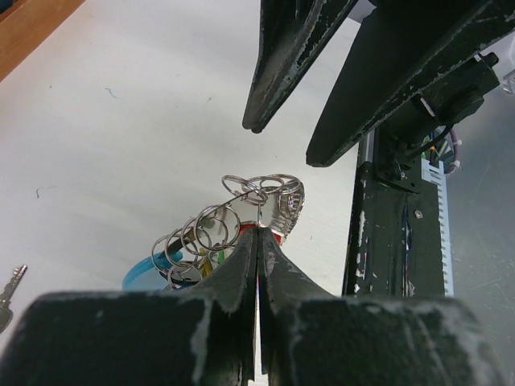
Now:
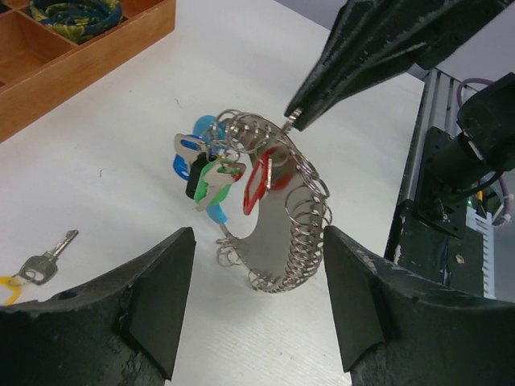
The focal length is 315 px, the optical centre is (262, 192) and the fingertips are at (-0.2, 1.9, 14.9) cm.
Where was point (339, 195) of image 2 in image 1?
[300, 170]
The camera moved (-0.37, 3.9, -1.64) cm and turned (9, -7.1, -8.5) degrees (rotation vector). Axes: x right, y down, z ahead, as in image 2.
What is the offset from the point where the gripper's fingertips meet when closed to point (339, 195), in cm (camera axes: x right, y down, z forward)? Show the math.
In image 1: (300, 170)
Lens distortion: small
Corrected for the turn = (300, 170) rotated by (-9, 7.1, 8.5) degrees = (340, 229)
Disparity in y = 229 - 195 = 34 px
Pixels from centre = 229 - 192 = 37 px
Depth = (focal length × move down - pixels from centre × move ahead) / disparity = (315 × 3.9 - 37 × (-1.64)) / 34 = (1228.5 - (-60.68)) / 34 = 1289.18 / 34 = 37.9 cm
Right of the camera = (x - centre x) × depth / focal length = (339 - 262) × 37.9 / 315 = 9.3 cm
Down from the camera = (y - centre y) × depth / focal length = (195 - 192) × 37.9 / 315 = 0.4 cm
Offset = (right, down, depth) - fingertips = (9.3, 0.4, 37.9) - (-0.2, 1.9, 14.9) = (9.5, -1.5, 23.0) cm
Between the fingers? no
